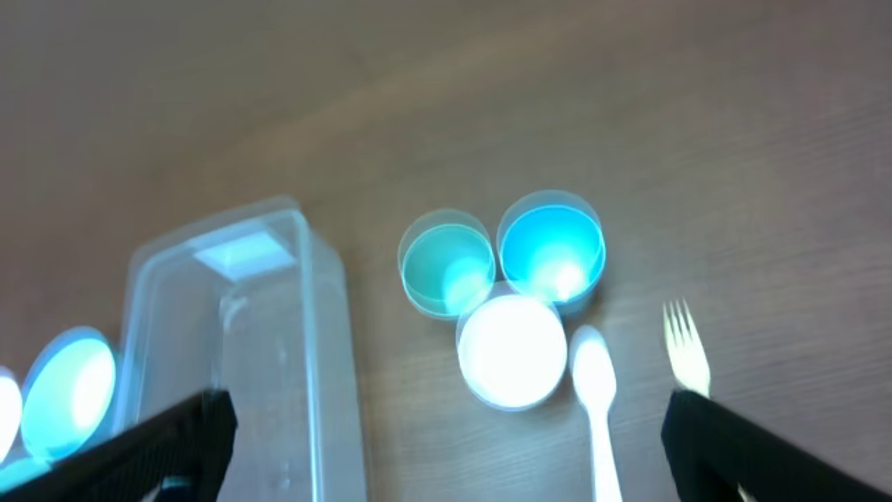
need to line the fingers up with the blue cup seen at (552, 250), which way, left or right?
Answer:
right
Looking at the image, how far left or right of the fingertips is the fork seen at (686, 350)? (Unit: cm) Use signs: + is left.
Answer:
-19.0
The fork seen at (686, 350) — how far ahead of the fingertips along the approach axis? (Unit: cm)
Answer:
21.7
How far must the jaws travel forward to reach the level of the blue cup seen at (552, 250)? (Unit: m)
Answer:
0.269
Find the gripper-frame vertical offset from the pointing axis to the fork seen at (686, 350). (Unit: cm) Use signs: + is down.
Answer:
14.8
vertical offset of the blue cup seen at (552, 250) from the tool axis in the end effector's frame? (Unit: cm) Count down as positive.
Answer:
8.5
